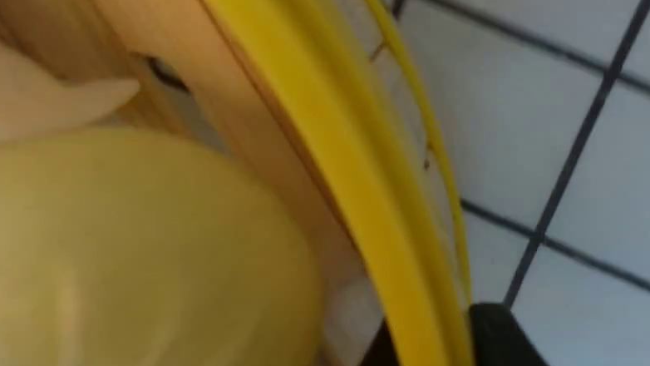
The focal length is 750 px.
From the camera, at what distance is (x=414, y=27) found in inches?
6.15

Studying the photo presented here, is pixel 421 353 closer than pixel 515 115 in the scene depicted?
Yes

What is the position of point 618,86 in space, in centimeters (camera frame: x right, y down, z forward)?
(6.0, -2.0, 14.9)

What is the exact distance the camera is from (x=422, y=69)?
0.159 m

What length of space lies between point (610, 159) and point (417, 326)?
0.093m

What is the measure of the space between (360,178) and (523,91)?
0.311 feet

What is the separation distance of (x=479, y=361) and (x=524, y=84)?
77 mm

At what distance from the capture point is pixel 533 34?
5.91 inches

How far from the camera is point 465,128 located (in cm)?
16.1

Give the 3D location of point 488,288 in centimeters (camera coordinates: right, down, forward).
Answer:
(3.7, 2.4, 17.1)

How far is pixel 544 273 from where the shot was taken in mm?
166

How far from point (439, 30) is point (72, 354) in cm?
9.1

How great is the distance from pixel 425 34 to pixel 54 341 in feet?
0.294

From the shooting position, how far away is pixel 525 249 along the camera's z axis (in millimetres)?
166

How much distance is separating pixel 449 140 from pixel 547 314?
4.6 cm

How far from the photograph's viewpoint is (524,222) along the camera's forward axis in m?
0.164

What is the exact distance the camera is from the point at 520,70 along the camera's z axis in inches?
6.03

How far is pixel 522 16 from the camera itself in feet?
0.490

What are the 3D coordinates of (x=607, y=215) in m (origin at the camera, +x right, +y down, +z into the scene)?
(0.061, 0.007, 0.158)

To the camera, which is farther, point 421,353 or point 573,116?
point 573,116
